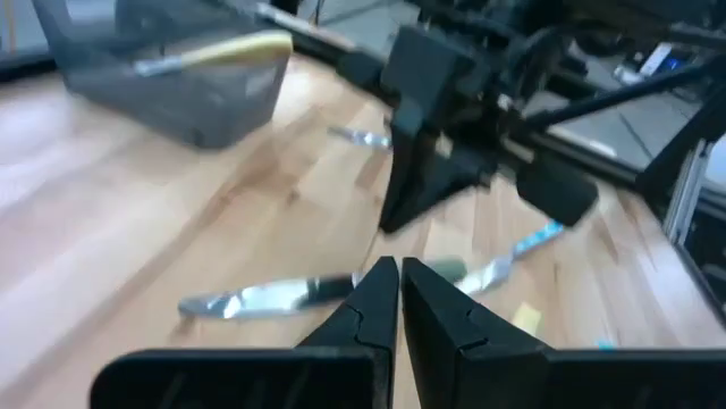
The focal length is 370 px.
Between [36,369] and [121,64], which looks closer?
[36,369]

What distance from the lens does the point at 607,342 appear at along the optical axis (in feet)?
1.00

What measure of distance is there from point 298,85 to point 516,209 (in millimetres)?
327

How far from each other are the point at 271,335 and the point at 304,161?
0.19 m

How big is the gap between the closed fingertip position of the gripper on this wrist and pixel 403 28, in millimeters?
126

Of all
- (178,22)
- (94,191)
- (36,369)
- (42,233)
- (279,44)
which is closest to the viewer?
(36,369)

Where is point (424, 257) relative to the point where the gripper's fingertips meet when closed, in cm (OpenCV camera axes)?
(4.1, 2.4, 21.0)

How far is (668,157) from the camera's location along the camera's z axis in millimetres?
538

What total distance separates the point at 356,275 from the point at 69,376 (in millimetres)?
175

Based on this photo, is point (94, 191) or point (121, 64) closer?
point (94, 191)

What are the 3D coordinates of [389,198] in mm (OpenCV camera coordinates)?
(16, -7, 253)

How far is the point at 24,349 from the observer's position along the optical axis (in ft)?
0.60

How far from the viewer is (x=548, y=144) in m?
0.57

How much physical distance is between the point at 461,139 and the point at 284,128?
0.784 ft

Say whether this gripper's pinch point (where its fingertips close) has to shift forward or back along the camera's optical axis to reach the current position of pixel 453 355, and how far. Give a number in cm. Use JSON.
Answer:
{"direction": "back", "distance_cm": 4.8}

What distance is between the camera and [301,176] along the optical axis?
1.161ft

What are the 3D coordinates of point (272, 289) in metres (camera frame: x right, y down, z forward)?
(-0.064, 0.055, 0.251)

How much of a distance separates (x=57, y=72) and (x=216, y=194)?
0.23m

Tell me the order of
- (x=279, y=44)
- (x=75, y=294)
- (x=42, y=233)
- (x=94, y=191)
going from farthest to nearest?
(x=279, y=44)
(x=94, y=191)
(x=42, y=233)
(x=75, y=294)

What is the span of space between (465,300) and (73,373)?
0.21 meters

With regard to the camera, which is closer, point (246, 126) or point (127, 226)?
point (127, 226)

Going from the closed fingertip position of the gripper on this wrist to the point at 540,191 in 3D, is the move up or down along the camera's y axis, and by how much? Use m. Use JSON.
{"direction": "up", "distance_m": 0.028}

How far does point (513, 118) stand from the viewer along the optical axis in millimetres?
222

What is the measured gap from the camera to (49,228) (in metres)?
0.23

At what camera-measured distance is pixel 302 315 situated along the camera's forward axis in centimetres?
24.3

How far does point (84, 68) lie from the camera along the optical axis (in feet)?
1.06

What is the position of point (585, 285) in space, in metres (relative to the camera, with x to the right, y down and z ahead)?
(0.214, 0.076, 0.356)
